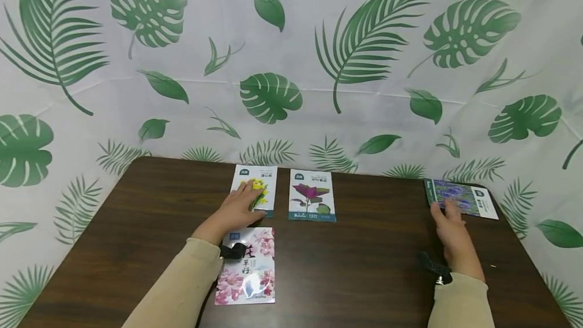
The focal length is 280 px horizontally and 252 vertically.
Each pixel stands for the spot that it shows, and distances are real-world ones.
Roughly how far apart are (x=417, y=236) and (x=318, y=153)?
332 millimetres

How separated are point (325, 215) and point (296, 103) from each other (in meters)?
0.311

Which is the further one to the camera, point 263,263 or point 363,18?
point 263,263

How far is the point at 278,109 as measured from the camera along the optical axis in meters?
0.667

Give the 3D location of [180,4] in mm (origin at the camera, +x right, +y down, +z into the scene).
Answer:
(-207, -328, 507)

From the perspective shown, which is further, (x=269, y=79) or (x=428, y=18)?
(x=269, y=79)

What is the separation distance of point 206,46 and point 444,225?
64.8 centimetres

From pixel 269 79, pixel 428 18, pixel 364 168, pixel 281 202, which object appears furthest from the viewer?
pixel 364 168

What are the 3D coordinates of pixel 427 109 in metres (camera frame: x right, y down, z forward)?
(0.312, -0.139, 0.634)

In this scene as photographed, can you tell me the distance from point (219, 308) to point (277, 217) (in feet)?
0.782

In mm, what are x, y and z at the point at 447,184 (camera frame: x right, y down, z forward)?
(451, 65, 802)

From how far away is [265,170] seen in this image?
2.511 feet

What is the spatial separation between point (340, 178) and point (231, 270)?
395 mm

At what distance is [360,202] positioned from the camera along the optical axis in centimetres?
72.3

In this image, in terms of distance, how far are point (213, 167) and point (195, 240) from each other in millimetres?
327

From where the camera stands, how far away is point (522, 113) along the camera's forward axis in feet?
2.075

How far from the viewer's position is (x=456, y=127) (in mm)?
672

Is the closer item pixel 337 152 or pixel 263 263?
pixel 263 263

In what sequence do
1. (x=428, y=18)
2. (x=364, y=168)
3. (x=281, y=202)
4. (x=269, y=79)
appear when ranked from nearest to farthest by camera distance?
(x=428, y=18) → (x=269, y=79) → (x=281, y=202) → (x=364, y=168)

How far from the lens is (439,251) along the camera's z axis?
62.0cm

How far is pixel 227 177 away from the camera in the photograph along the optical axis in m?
0.764

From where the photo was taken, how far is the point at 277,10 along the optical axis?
0.505m

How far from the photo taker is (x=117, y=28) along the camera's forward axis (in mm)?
537
